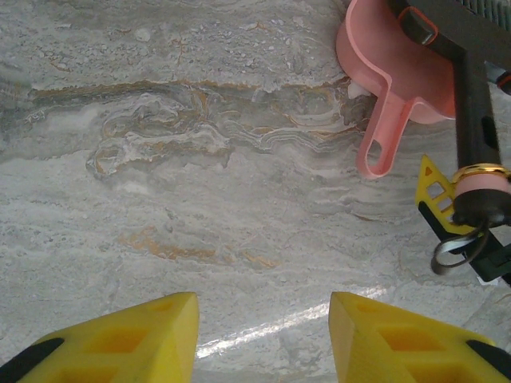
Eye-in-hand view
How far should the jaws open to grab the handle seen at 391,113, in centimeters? Somewhere near 2.5 centimeters.
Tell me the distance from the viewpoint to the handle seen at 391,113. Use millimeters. It's about 245 millimeters away.
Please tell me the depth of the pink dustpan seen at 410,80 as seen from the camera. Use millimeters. About 261 millimeters.
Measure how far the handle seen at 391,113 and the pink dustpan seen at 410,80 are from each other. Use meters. Looks like 0.043 meters.
